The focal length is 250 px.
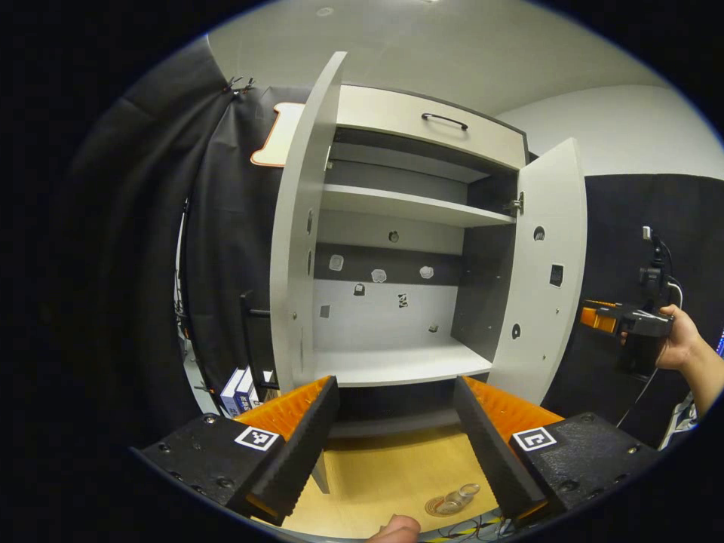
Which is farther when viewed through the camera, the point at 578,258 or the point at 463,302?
the point at 463,302

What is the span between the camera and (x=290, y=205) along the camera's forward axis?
17.3 cm

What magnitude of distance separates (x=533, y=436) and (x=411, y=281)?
695 millimetres

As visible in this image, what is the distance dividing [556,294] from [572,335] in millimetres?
728

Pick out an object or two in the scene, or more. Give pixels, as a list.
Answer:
- grey cabinet (399, 219)
- wooden tabletop (383, 475)

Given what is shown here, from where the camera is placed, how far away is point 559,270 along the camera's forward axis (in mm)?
340

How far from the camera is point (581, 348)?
71.5 cm

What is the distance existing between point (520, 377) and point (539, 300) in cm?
20.0

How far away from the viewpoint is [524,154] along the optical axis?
475 mm

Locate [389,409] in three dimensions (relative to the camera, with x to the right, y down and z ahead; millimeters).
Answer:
(64, 453, 588)

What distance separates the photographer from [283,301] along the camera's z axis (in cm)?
18.3

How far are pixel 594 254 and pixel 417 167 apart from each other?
0.93 metres

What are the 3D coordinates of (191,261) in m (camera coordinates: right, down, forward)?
(-0.562, -0.039, 0.643)

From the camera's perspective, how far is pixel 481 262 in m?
0.64

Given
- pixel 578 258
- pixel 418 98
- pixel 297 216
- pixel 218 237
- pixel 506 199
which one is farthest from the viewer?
pixel 218 237

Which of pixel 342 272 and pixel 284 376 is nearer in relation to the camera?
pixel 284 376

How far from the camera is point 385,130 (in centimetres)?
41.7

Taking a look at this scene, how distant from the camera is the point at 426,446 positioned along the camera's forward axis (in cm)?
53.0
